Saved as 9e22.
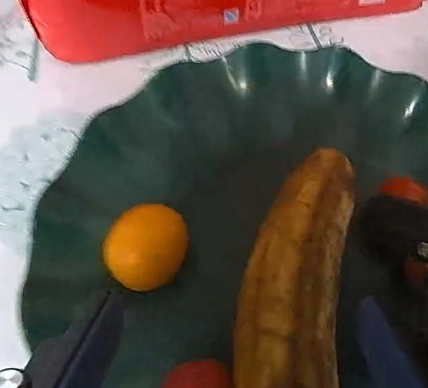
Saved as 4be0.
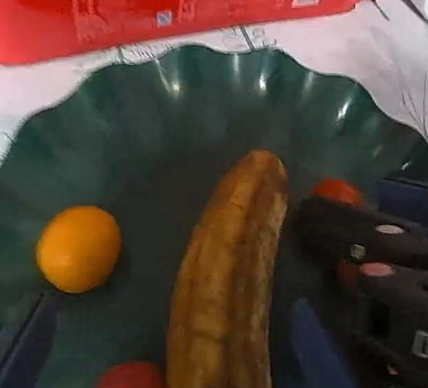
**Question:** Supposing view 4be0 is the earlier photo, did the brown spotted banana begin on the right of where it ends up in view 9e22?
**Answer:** No

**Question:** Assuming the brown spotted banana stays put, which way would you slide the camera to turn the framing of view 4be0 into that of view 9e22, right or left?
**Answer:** Left

